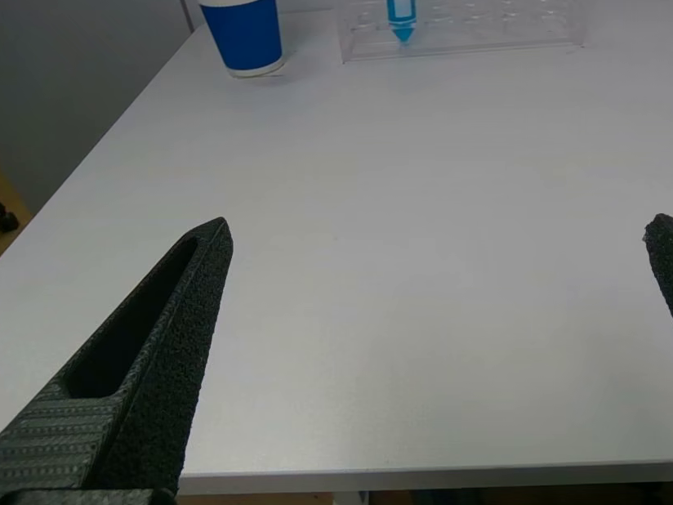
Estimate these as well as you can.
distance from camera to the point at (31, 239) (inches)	15
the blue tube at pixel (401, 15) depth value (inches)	20
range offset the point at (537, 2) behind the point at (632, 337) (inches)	12
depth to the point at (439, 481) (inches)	8
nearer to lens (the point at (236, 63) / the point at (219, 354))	point at (219, 354)
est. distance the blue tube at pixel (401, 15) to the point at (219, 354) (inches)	15
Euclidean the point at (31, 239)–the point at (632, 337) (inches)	15
